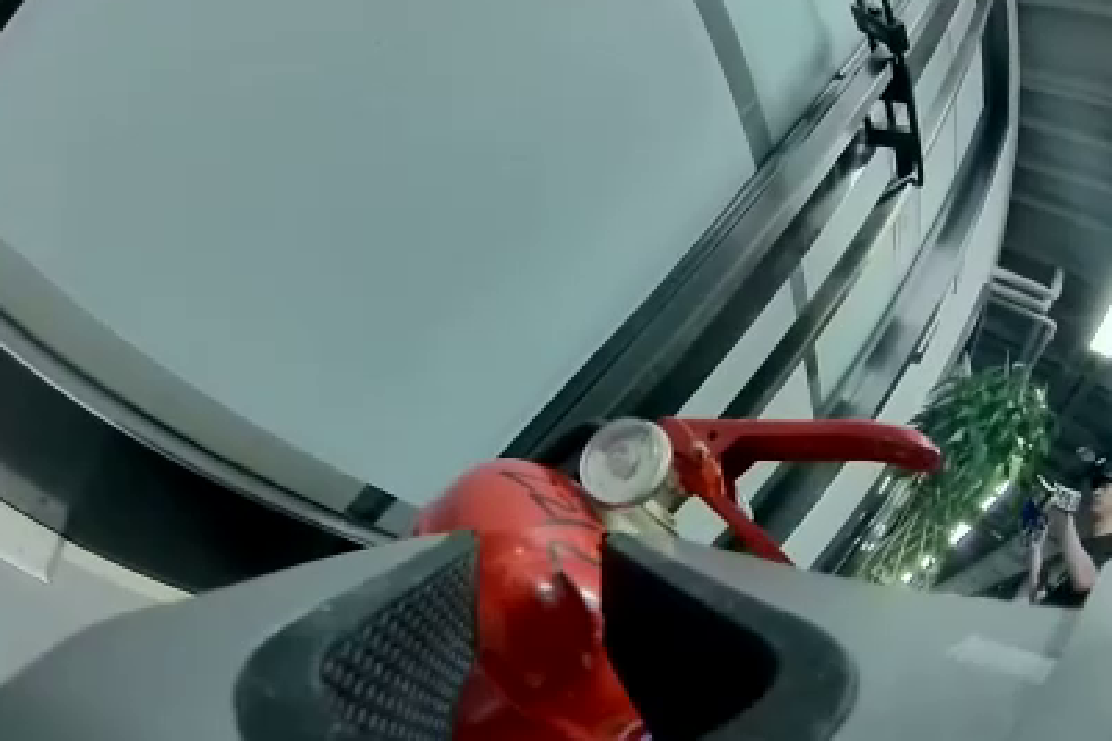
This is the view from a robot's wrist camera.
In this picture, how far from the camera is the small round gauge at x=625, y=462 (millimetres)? 145 mm
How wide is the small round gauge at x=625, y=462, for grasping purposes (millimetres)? 35 mm
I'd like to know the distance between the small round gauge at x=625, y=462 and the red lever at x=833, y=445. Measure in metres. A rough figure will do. 0.07 m
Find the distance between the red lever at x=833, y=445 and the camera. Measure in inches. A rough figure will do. 5 in
